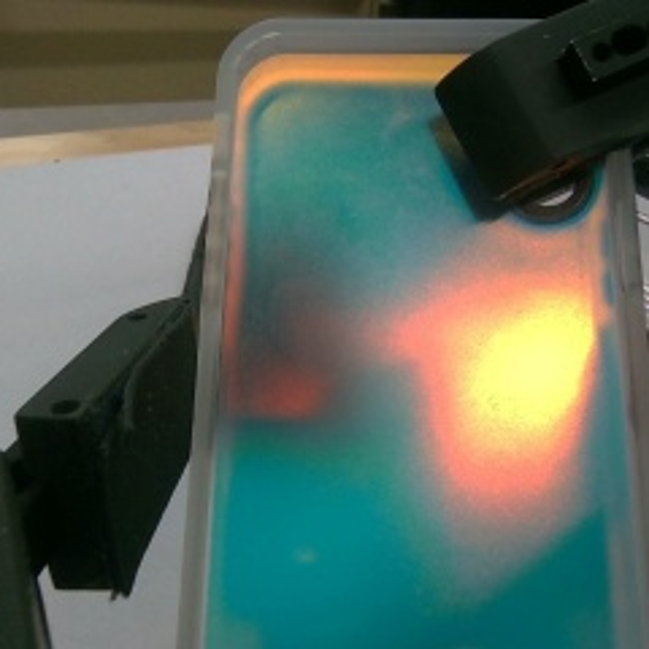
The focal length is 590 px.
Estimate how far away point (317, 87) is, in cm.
9.7
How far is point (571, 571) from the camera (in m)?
0.07
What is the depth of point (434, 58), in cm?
9.7
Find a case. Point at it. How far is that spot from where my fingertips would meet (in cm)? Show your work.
Where the fingertips would meet: at (413, 358), depth ≈ 11.2 cm
Case: at (425, 493), depth ≈ 7.9 cm
Ahead = object depth − fingertip depth = 7.9 − 11.2 = -3.3 cm
Right of the fingertips ≈ -0.1 cm
Down from the fingertips ≈ 1.6 cm
Total distance = √(ahead² + right² + down²) = √((-3.3)² + (-0.1)² + 1.6²) = 3.7 cm
